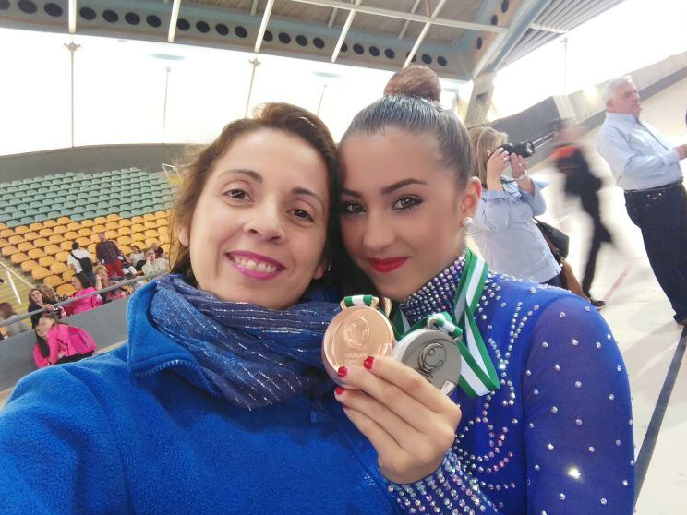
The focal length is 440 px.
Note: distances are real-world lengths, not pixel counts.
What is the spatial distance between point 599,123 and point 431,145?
3.40 m

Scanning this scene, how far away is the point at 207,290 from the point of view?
1.04 meters

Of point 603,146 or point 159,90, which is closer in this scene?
point 603,146

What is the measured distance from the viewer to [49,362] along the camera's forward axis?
4.50m

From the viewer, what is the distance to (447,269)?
112 cm

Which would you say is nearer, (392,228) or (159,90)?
(392,228)

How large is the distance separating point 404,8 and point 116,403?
43.3 ft

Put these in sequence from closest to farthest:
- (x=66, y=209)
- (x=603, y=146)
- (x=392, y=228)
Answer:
(x=392, y=228), (x=603, y=146), (x=66, y=209)

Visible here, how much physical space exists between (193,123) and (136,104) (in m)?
1.35

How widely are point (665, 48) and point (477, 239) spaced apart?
309cm

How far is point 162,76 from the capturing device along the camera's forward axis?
10071mm

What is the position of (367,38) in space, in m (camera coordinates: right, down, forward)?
(0.69, -6.16, 12.31)

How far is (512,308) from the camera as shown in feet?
3.35

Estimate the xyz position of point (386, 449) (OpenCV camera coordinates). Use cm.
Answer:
(7, 31, 72)

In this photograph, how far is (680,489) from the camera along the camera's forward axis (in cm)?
203

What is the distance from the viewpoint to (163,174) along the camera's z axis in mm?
8634

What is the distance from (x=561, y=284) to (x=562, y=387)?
7.41 ft

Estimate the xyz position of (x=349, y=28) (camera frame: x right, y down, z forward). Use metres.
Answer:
(0.16, -6.02, 11.50)

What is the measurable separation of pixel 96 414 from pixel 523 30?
45.0 feet

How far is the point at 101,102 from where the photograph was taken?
9.69m

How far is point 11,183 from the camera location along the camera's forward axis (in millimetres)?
6647

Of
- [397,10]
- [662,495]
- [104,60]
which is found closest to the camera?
[662,495]

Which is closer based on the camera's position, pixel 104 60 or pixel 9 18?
pixel 9 18
